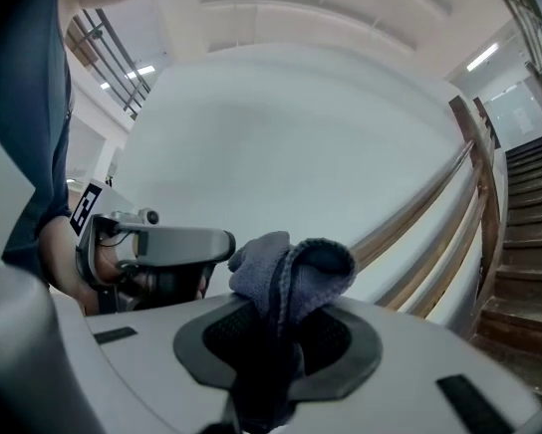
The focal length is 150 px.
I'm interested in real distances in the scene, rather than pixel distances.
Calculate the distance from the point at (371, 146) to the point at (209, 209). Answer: About 585 mm, straight-line.
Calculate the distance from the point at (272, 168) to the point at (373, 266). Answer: About 411 mm, straight-line.
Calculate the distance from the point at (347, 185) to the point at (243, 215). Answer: About 327 mm, straight-line.
